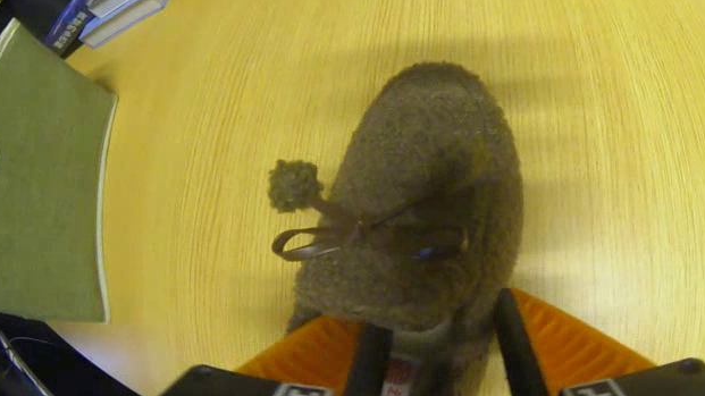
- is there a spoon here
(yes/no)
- No
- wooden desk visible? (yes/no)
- Yes
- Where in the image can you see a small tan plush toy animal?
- No small tan plush toy animal in view, so I can't say.
